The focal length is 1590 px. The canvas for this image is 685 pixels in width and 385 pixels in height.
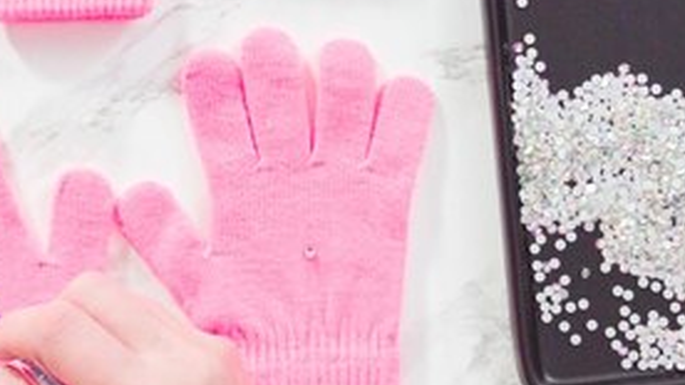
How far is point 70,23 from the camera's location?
984mm

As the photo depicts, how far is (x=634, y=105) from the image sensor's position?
3.34ft

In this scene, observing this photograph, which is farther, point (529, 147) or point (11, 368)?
point (529, 147)

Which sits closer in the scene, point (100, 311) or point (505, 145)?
point (100, 311)

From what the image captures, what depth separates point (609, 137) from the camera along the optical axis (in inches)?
39.9

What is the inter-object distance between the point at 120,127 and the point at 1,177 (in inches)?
3.2

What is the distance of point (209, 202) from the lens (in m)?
1.00

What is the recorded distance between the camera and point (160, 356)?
814 millimetres

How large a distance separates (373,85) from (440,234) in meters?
0.11

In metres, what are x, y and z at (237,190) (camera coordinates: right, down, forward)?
(-0.07, 0.00, 0.99)

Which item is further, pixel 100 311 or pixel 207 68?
pixel 207 68

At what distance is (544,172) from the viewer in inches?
39.7

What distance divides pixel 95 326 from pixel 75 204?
0.18m

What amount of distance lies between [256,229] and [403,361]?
13 centimetres

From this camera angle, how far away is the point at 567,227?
1.01 meters

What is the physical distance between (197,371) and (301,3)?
289mm

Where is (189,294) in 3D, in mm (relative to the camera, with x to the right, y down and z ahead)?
(-95, 63, 986)

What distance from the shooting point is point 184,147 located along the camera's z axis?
1.00 meters

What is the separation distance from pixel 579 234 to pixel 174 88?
10.7 inches

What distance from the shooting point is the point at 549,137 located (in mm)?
1009

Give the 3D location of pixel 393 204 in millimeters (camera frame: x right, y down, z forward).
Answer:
(32, 8, 1005)
